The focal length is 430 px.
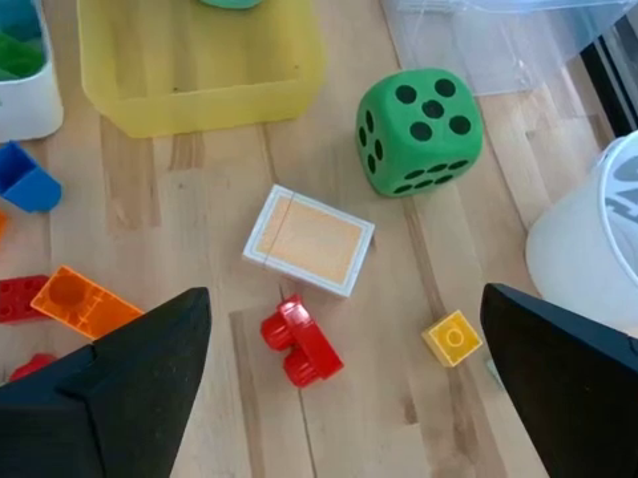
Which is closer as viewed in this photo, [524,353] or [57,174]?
[524,353]

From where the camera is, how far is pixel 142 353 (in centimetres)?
7.1

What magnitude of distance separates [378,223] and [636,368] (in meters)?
0.32

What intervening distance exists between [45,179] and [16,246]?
6.6 centimetres

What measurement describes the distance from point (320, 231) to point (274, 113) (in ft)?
0.38

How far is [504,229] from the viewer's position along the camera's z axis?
1.289 feet

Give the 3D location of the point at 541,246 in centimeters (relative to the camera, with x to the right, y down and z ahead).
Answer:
(18.5, 0.6, 36.1)

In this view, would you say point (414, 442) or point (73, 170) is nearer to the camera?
point (414, 442)

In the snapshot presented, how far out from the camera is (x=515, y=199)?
1.321 ft

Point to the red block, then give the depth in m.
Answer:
(301, 340), 0.314 m

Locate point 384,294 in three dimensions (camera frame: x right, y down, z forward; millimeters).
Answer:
(55, 46, 363)

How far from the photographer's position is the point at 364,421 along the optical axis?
333mm

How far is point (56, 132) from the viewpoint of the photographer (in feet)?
1.21

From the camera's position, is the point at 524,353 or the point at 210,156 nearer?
the point at 524,353

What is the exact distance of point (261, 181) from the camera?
378 mm

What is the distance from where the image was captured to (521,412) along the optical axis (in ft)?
0.30

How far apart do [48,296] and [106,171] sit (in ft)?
0.42

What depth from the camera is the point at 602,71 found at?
0.44m
